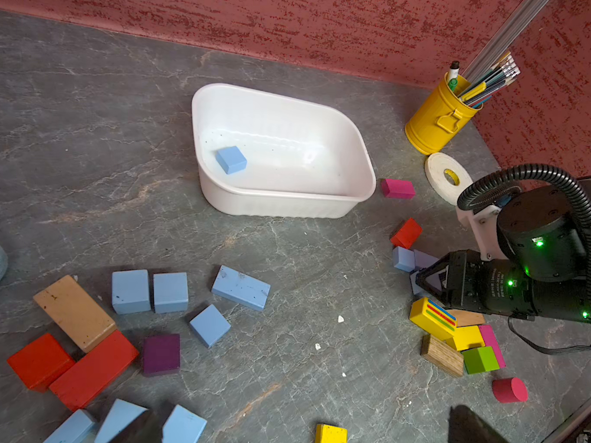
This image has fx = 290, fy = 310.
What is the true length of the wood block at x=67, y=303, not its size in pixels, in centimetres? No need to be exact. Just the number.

6

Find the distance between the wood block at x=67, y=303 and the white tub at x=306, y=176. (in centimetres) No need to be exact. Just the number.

33

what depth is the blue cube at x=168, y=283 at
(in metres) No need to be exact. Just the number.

0.29

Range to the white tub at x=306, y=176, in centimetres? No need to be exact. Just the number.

46

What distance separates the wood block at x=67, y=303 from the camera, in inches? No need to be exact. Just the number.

10

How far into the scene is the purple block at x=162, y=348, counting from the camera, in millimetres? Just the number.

261

